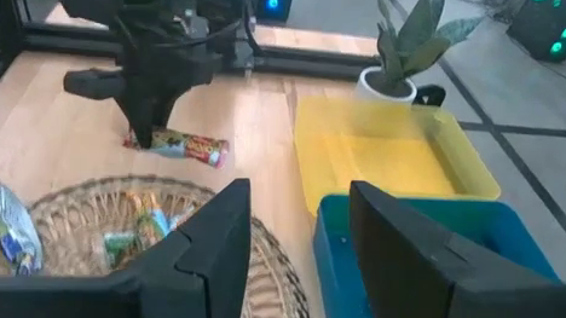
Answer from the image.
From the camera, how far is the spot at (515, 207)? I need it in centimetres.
Depth: 188cm.
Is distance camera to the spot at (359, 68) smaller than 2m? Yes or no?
yes
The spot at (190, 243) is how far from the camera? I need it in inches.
Close to 3in.
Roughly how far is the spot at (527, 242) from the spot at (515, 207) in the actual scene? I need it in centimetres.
The distance is about 161cm.
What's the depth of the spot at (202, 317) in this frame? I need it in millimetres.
That's 62mm.
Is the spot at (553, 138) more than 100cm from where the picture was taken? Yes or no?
yes
